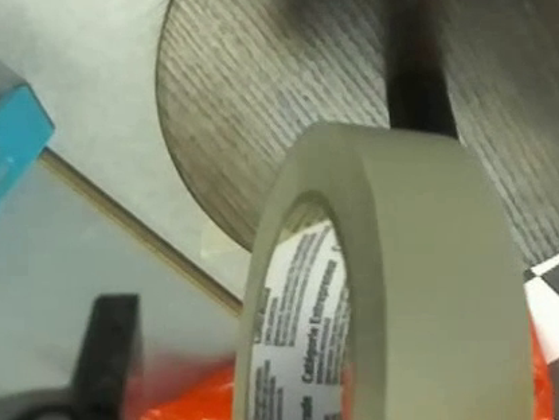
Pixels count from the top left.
Compute the depth of the point at x=407, y=22 in camera coordinates. [centimeters] A rough figure will do. Leave out the unit.
32

Compute the depth of the point at x=548, y=283 in camera coordinates. [centimeters] A rough figure will do. Leave out the unit.
39

Compute the depth of the point at x=226, y=105 in camera coordinates. [centimeters] A rough figure will do. Leave out the unit.
34

Compute the depth of the stand at pixel x=421, y=101 in camera coordinates. [centimeters] A rough figure will do. Leave out the unit.
32

Compute the depth of the point at x=481, y=310 in camera coordinates. [centimeters] A rough figure will do. Leave out the unit.
18

Compute the depth of the point at x=14, y=237 in camera coordinates. [centimeters] A rough figure will do. Leave out the unit.
38

